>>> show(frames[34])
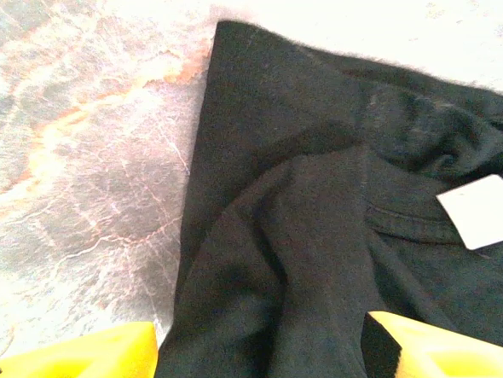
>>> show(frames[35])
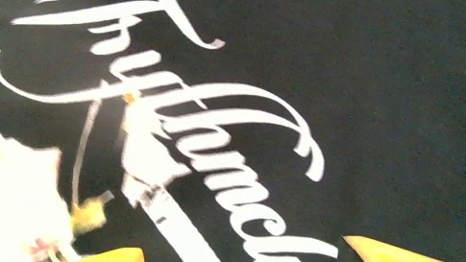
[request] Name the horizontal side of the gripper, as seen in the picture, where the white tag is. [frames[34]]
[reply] Right.
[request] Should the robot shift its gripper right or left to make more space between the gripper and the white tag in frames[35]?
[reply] Right.
